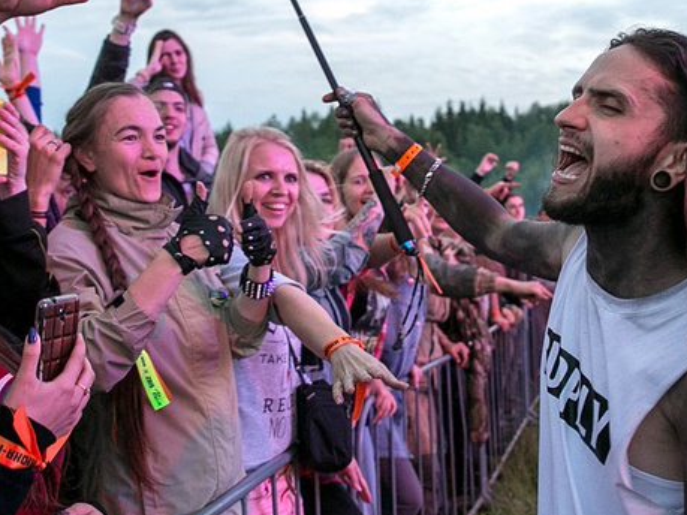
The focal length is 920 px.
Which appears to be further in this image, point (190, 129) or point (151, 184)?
point (190, 129)

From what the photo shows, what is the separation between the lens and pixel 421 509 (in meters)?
4.80

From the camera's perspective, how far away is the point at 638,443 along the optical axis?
206 centimetres

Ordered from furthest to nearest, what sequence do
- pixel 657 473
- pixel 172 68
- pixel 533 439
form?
pixel 533 439
pixel 172 68
pixel 657 473

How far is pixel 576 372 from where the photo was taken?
90.5 inches

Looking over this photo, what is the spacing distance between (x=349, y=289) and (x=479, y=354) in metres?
1.65

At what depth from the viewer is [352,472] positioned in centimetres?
348

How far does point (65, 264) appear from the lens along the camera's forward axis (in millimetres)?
2856

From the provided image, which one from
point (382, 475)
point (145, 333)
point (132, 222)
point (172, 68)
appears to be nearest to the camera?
point (145, 333)

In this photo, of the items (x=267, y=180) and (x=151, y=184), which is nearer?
(x=151, y=184)

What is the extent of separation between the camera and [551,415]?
2.40m

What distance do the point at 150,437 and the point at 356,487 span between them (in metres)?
1.01

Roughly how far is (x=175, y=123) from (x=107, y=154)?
1809 millimetres

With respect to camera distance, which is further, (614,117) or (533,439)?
(533,439)

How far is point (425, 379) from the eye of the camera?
4886mm

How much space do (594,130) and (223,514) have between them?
1470mm

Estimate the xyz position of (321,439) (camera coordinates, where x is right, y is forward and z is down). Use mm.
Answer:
(-79, 3135, 608)

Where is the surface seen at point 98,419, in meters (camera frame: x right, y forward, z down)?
(-0.76, 2.85, 0.50)

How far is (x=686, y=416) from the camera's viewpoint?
6.47ft

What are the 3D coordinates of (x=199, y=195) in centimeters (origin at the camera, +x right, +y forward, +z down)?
(-49, 310, -21)

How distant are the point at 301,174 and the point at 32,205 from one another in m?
1.31

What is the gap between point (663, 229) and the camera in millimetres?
2197

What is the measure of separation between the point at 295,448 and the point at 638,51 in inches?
66.7
